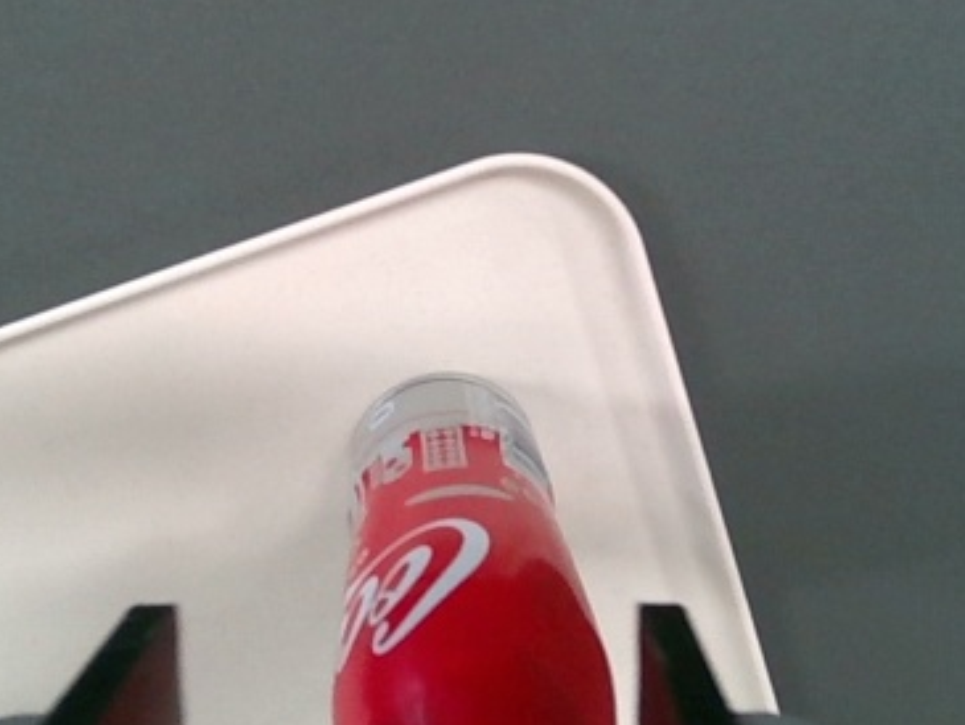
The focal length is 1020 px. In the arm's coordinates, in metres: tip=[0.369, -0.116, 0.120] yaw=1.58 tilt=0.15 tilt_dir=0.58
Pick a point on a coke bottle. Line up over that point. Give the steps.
Coke bottle: at (469, 702)
Where the gripper would land: (394, 642)
Error right in the image ≈ 0.010 m
Error up in the image ≈ 0.002 m
Image right, in the arm's axes = (cos(yaw), sin(yaw)) = (cos(1.58), sin(1.58)) = (-0.009, 1.000)
Image up, in the arm's axes = (-sin(yaw), cos(yaw)) = (-1.000, -0.009)
Move = error right × image right + error up × image up = 0.010 × (-0.009, 1.000) + 0.002 × (-1.000, -0.009) = (-0.002, 0.010) m
Goal = tip + move = (0.369, -0.116) + (-0.002, 0.010) = (0.367, -0.106) m
Length of the move = √((-0.002)² + 0.010²) = 0.010 m
Already lined up (within 0.02 m)? 0.010 < 0.02, so yes
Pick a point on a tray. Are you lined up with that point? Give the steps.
Tray: at (1, 480)
Where the gripper would land: (394, 642)
Error right in the image ≈ -0.105 m
Error up in the image ≈ -0.025 m (measured in the arm's xy plane; from this camera angle, the point appears above the landing spot)
Image right, in the arm's axes = (cos(yaw), sin(yaw)) = (cos(1.58), sin(1.58)) = (-0.009, 1.000)
Image up, in the arm's axes = (-sin(yaw), cos(yaw)) = (-1.000, -0.009)
Move = error right × image right + error up × image up = -0.105 × (-0.009, 1.000) + (-0.025) × (-1.000, -0.009) = (0.026, -0.105) m
Goal = tip + move = (0.369, -0.116) + (0.026, -0.105) = (0.395, -0.221) m
Length of the move = √(0.026² + (-0.105)²) = 0.108 m
Lined up (within 0.02 m)? 0.108 ≥ 0.02, so no
